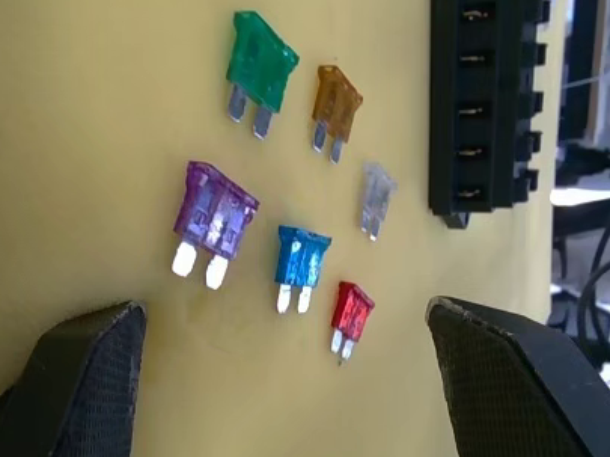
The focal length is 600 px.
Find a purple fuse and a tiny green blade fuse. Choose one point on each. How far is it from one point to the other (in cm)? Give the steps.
Purple fuse: at (216, 213), depth: about 10.9 cm
Tiny green blade fuse: at (262, 65), depth: about 11.7 cm
Difference across the image: about 3.1 cm
Depth difference = 11.7 - 10.9 = 0.8 cm
Distance = sqrt(difference across the image^2 + depth difference^2) = sqrt(3.1^2 + 0.8^2) = 3.2 cm
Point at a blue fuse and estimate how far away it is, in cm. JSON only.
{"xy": [301, 246], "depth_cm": 13.6}
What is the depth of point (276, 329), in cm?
13.7
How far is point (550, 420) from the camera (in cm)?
6.3
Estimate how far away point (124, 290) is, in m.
0.097
